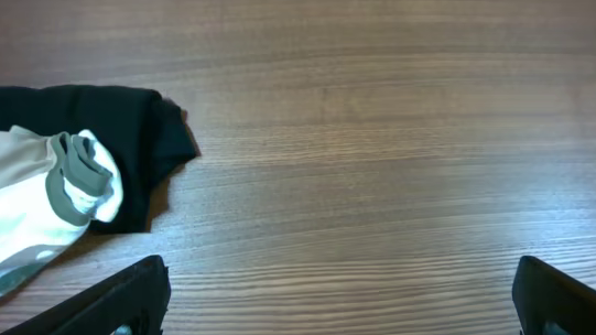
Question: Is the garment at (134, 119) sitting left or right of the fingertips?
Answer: left

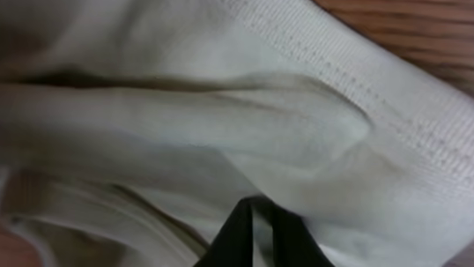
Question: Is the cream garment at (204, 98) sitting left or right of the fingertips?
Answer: left

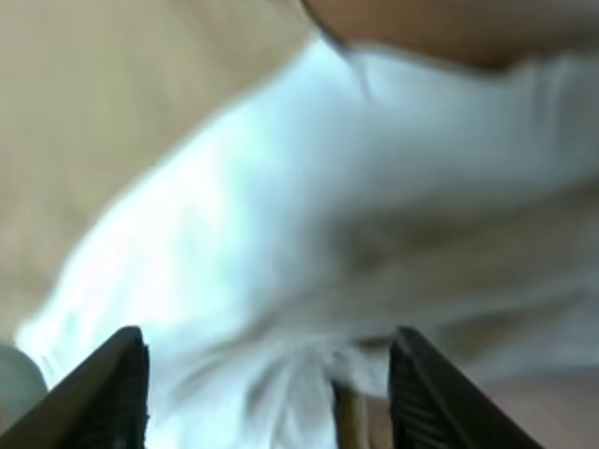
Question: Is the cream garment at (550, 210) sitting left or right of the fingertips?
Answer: right

